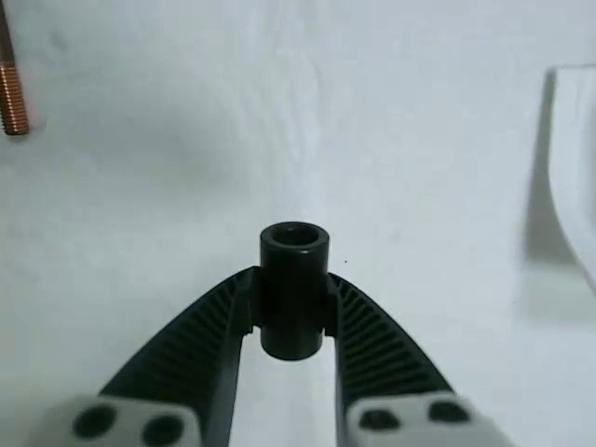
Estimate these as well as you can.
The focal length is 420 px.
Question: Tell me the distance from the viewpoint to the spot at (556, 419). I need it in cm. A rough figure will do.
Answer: 22cm from the camera.

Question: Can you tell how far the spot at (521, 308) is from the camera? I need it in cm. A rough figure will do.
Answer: Its depth is about 21cm.

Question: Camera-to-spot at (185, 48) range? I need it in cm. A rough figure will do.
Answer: Close to 17cm.

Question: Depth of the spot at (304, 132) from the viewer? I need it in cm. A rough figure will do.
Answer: About 18cm.

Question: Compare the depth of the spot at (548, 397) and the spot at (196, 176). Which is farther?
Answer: It's the spot at (548, 397).

